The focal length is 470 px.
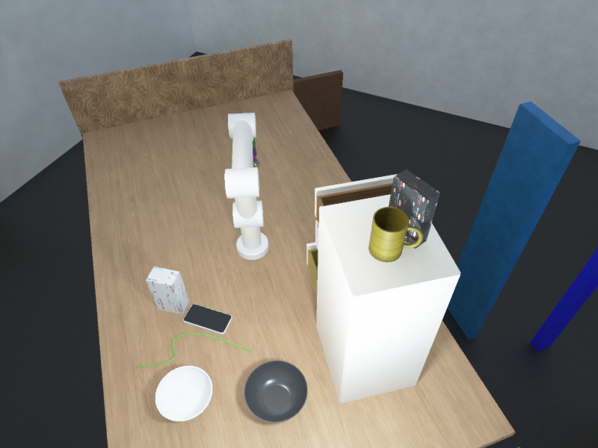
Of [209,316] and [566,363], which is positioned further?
[566,363]

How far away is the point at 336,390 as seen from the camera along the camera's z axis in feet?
4.547

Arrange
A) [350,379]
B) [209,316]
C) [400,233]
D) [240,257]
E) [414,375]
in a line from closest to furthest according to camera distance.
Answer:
[400,233] < [350,379] < [414,375] < [209,316] < [240,257]

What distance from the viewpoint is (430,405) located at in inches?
54.18

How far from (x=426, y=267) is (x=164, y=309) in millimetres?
962

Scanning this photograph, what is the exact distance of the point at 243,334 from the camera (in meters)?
1.543

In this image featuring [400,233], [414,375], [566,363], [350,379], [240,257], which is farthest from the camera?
[566,363]

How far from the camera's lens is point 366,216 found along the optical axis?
1.123 metres

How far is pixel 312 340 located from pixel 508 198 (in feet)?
3.428

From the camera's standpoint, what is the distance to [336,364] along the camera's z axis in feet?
4.321

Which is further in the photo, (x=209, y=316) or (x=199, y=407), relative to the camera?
(x=209, y=316)

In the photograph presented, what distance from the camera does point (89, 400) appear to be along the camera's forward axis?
2362mm

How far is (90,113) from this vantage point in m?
2.247

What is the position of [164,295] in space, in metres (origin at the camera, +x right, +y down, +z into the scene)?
(-0.438, 0.233, 1.526)

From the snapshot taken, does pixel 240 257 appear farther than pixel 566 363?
No

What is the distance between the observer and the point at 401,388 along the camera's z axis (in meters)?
1.409

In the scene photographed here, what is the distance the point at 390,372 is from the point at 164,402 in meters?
0.662

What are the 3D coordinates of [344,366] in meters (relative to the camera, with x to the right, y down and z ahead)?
(0.119, 0.368, 1.208)

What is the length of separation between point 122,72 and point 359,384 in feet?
5.705

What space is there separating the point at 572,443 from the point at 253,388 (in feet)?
5.627

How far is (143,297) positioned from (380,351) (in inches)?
34.84

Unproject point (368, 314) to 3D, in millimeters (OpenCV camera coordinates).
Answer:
(155, 201, 1037)

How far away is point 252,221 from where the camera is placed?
161.7 centimetres
